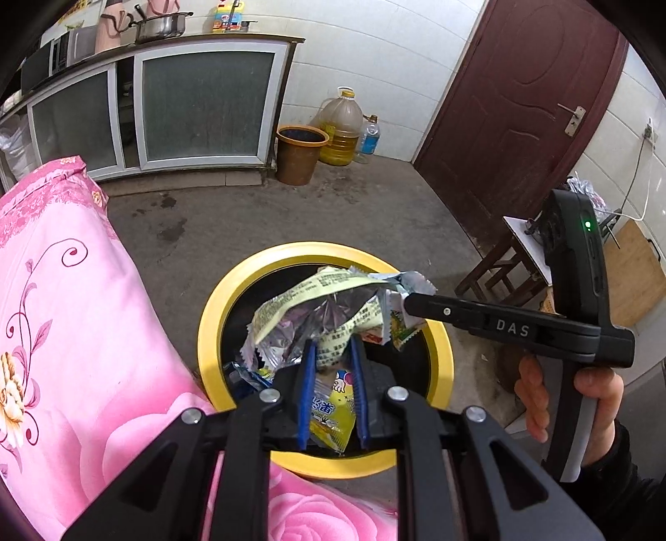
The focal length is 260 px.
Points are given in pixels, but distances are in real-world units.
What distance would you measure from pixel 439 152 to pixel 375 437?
194.7cm

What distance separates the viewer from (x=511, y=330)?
0.11 metres

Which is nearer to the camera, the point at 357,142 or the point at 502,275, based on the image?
the point at 502,275

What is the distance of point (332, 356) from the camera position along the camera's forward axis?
11.4 cm

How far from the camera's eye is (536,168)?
88.7 cm

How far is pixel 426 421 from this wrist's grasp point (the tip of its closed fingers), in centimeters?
7.3

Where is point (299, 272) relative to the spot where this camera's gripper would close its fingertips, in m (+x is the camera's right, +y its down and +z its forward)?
(-0.042, -0.049, 0.193)

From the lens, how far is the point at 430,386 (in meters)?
0.25

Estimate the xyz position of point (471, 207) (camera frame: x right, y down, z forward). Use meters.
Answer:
(0.864, -0.472, 1.375)

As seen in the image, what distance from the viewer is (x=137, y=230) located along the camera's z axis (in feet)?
2.71

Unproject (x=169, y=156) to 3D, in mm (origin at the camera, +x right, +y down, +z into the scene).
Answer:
(-733, -568, 867)

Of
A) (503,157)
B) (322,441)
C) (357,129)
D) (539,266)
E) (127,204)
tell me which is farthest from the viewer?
(357,129)

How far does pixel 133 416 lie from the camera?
0.12 meters

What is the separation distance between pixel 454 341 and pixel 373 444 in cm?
100.3

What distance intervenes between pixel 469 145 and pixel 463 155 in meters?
0.08

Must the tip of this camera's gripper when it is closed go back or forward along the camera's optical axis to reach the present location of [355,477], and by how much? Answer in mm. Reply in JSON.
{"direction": "forward", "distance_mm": 27}

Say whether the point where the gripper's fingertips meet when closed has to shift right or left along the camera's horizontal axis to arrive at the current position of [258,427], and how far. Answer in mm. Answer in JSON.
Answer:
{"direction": "left", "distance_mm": 21}

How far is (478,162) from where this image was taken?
4.124 ft

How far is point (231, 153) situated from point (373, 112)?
105.0 centimetres

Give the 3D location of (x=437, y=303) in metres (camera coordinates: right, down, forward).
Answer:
(0.076, 0.015, 0.174)

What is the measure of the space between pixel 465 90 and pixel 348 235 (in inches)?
53.52

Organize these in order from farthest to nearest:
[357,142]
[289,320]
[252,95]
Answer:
[357,142] → [252,95] → [289,320]

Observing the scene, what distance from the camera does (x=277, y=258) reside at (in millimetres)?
297

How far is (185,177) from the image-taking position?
38.97 inches

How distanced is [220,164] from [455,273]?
1.23 metres

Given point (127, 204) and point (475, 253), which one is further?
point (475, 253)

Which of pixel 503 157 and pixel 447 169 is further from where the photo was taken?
pixel 447 169
